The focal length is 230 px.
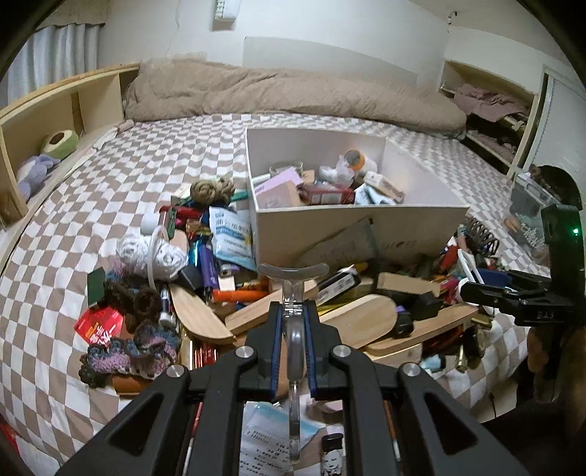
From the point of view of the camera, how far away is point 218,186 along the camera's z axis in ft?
1.099

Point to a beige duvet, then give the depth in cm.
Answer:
(293,92), 85.1 cm

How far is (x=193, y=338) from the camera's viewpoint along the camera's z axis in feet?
0.651

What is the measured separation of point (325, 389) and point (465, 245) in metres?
0.410

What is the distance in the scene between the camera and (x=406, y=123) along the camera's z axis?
95.0cm

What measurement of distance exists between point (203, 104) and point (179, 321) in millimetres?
931

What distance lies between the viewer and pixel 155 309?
192 mm

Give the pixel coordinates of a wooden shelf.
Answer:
[62, 106]

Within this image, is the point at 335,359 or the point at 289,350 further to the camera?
the point at 289,350

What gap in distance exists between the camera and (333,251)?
241 mm

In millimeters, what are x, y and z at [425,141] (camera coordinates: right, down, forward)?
(688, -558, 895)

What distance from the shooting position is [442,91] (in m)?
1.078

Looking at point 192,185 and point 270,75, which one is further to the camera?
point 270,75

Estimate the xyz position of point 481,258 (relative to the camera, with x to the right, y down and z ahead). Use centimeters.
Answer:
(33.1, 1.3, 28.5)

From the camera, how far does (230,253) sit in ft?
0.861

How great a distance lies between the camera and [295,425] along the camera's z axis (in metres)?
0.081

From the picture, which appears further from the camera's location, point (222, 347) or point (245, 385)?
point (222, 347)

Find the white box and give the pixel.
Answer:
(359, 209)

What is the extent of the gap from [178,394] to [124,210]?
40.9 cm

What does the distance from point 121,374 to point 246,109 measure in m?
1.004

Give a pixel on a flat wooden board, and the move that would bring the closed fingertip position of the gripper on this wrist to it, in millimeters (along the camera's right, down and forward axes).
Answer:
(198, 319), offset (-89, 31, 67)
